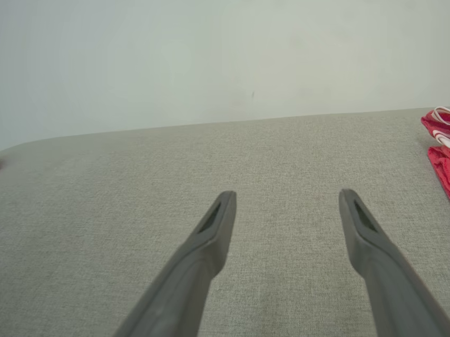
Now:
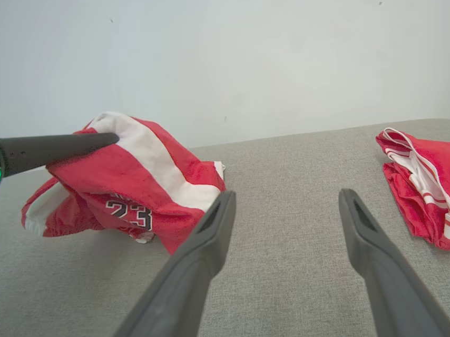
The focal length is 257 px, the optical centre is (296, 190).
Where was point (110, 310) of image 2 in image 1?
[133, 278]
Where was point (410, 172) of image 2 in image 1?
out of view
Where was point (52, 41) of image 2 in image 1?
[85, 6]
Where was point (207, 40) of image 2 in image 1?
[241, 11]
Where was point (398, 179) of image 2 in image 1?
[447, 164]
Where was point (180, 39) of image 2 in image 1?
[213, 8]
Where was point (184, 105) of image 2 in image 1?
[213, 78]
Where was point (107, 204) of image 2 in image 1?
moved
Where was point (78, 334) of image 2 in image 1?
[98, 299]
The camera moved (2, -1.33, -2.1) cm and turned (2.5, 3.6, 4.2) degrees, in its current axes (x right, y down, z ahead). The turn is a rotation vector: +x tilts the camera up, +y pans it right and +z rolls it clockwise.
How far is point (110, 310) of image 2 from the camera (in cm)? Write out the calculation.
Match in image 1: (133, 278)
Lens distortion: too large to triangulate
Depth by eye ≈ 21.6 cm
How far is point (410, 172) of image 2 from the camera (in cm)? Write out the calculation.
Match in image 1: out of view, so can't triangulate
Depth by eye ≈ 29.1 cm
